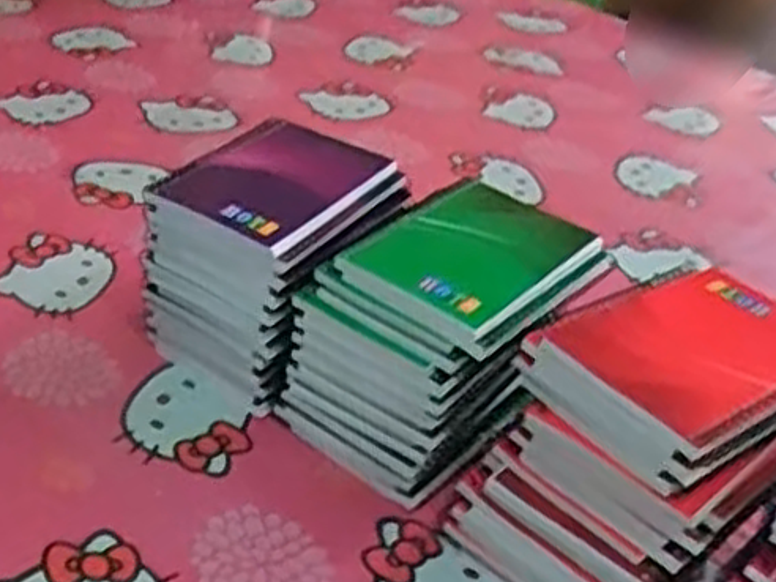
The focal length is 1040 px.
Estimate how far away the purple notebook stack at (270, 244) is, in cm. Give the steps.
Edge pixels: (322, 132), (171, 363)
Physical size ≈ 15.9 cm
Size in pixels = √((322 − 171)² + (363 − 132)²) = 276 px
Distance from the camera = focal length × physical size / size in pixels = 1040 × 15.9 / 276 = 59.9 cm
